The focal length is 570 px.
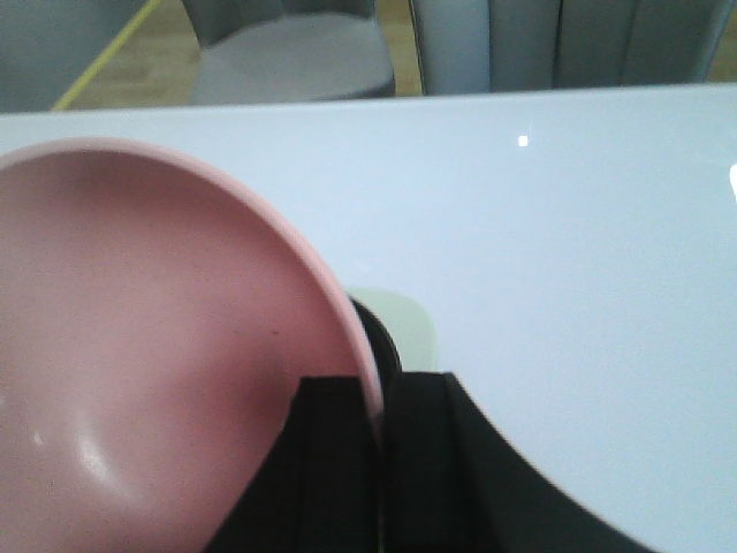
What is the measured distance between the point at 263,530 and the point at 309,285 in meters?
0.077

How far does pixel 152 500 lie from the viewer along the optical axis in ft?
0.557

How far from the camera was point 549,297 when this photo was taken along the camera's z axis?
17.05 inches

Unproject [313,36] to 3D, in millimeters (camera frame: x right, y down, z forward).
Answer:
(-130, -571, 1434)

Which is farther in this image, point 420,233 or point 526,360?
point 420,233

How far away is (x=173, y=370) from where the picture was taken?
17.5 cm

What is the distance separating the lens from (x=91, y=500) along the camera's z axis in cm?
16.6

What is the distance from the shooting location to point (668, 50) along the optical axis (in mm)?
878

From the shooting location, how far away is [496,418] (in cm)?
37.7

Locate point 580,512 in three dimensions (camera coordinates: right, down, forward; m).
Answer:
(0.028, 0.032, 0.074)

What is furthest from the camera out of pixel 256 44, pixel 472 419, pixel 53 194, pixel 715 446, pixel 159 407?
pixel 256 44

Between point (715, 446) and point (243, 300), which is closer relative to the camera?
point (243, 300)

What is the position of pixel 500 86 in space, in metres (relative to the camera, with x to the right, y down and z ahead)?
(0.250, -0.327, 1.058)

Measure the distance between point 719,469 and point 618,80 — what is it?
798mm

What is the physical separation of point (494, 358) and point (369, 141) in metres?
0.286

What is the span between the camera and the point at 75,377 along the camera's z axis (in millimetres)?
173

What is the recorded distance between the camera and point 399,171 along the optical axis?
0.556 metres

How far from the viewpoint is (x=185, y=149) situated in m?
0.631

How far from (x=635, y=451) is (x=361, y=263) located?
244mm

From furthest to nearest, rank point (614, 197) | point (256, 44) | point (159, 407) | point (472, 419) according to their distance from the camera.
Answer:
point (256, 44) → point (614, 197) → point (159, 407) → point (472, 419)

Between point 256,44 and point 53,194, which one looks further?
point 256,44

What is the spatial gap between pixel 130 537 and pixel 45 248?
0.086 m
